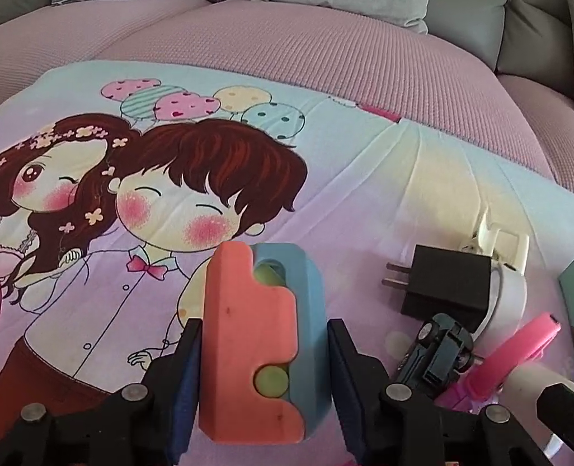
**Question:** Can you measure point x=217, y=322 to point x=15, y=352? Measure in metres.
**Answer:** It comes to 0.141 m.

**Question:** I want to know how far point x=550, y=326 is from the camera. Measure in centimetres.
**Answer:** Approximately 14.5 cm.

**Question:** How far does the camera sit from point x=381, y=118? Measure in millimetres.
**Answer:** It's roughly 337 mm from the lens.

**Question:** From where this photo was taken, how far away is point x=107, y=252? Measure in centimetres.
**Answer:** 19.7 cm from the camera.

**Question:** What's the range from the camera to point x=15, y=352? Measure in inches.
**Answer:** That's 5.5 in.

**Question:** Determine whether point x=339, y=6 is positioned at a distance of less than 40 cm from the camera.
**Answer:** no

